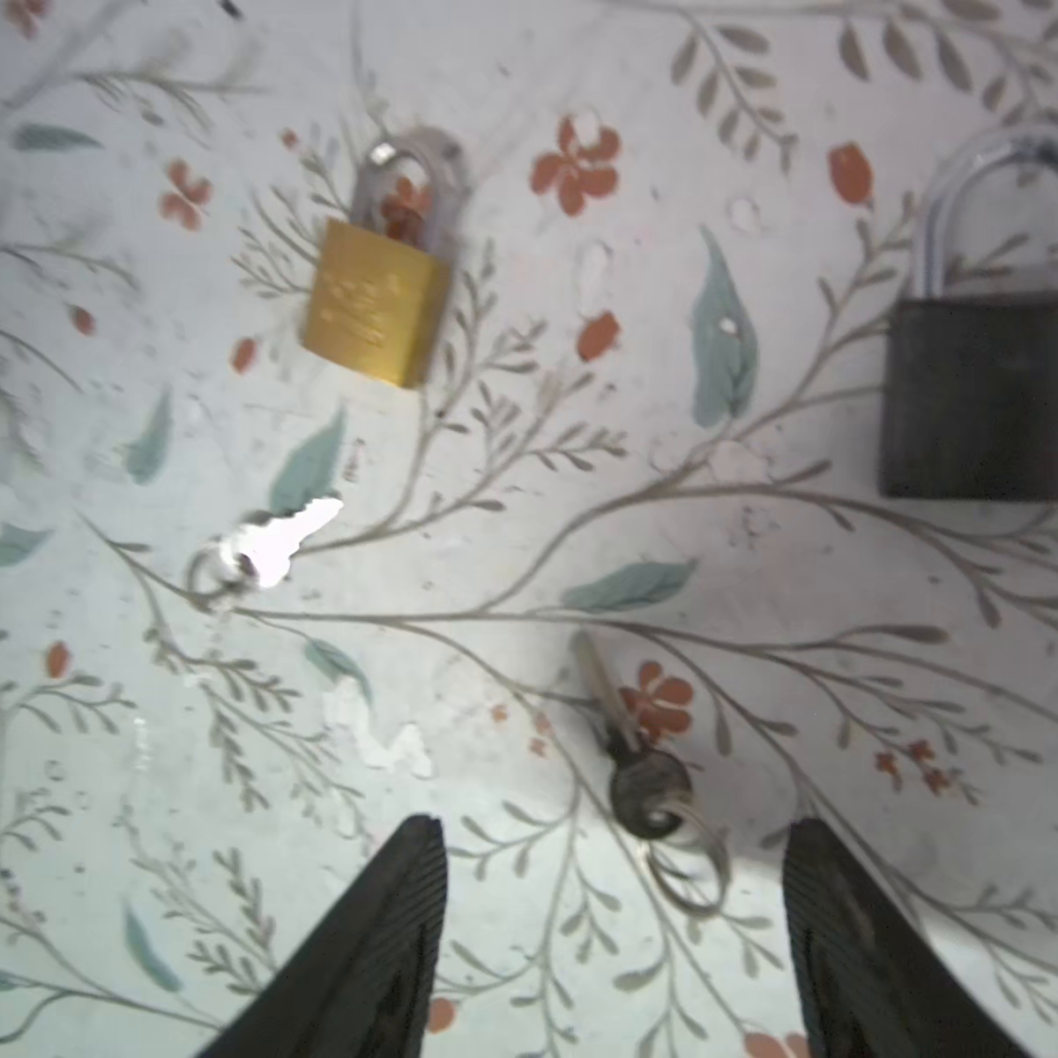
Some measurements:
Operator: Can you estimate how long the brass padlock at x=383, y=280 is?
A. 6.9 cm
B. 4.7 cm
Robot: B.
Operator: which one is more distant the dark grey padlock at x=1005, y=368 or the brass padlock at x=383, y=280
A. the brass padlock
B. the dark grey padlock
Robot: A.
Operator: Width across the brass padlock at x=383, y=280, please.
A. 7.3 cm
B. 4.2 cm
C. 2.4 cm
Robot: C.
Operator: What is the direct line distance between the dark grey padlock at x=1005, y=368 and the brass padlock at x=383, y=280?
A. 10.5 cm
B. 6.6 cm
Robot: A.
